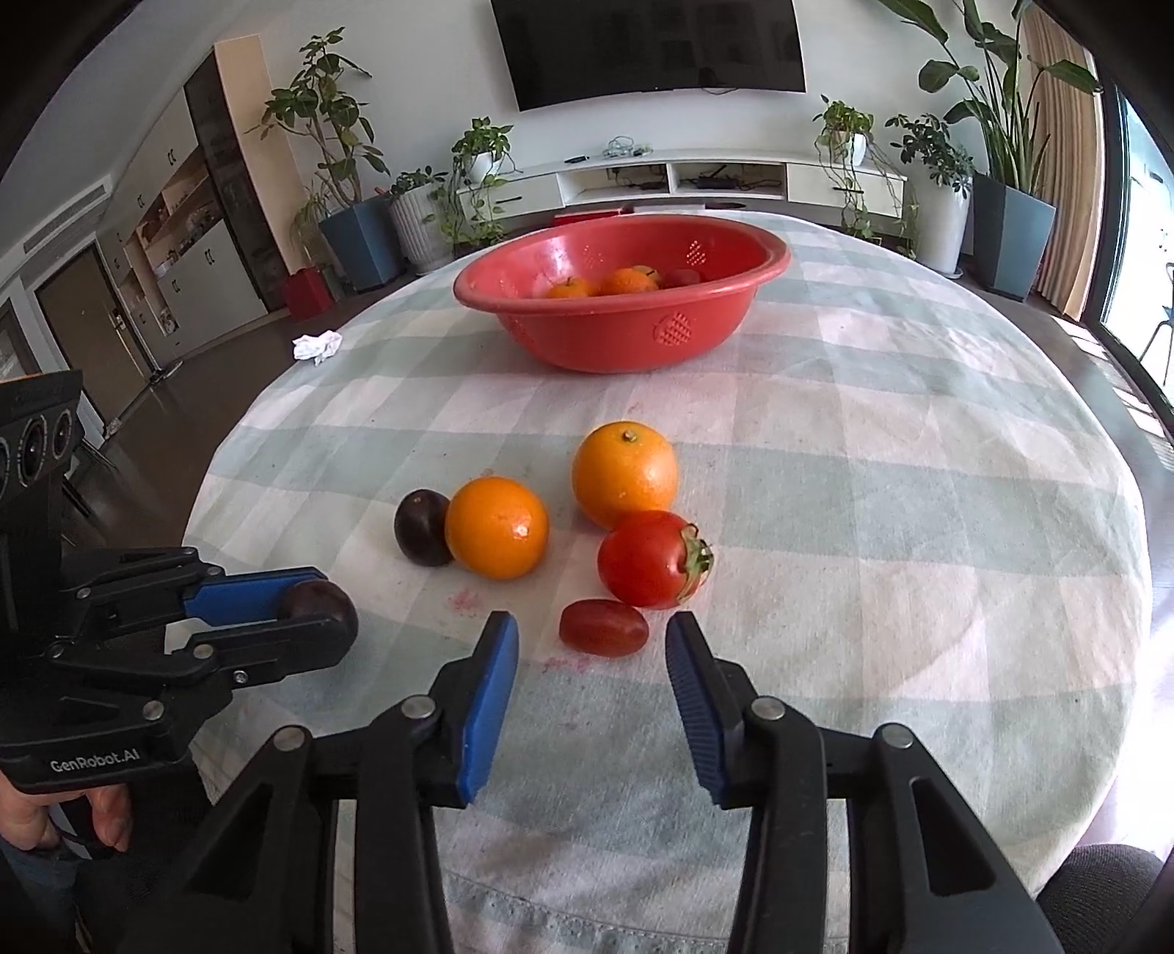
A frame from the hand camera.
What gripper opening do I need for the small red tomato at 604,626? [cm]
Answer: 2 cm
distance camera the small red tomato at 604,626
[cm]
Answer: 13 cm
